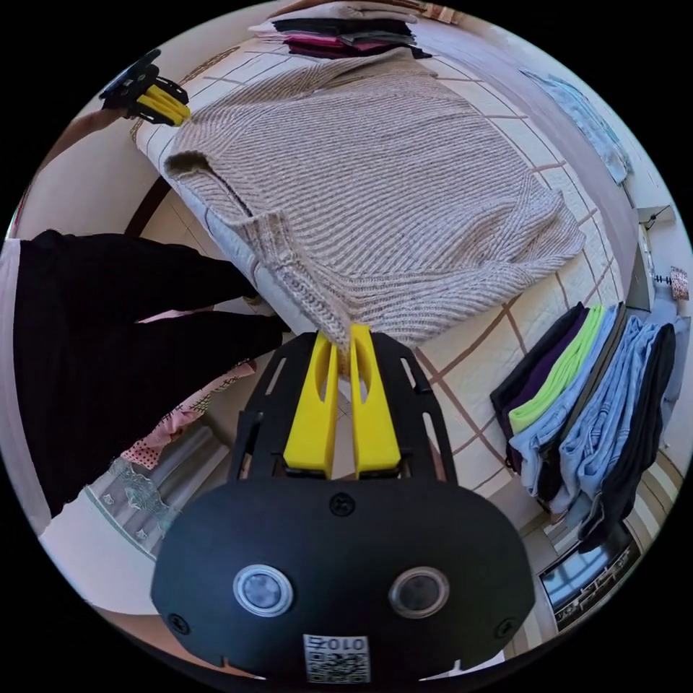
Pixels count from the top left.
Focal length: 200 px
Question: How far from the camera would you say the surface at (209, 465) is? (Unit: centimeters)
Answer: Approx. 89.3 centimeters

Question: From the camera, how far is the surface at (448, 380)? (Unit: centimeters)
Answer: Approx. 31.0 centimeters

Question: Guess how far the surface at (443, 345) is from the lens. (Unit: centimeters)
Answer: Approx. 29.5 centimeters

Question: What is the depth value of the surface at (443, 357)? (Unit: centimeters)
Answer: Approx. 30.0 centimeters

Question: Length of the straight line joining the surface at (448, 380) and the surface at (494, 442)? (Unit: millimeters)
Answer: Approx. 215 millimeters

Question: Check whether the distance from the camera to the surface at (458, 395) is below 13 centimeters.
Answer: No

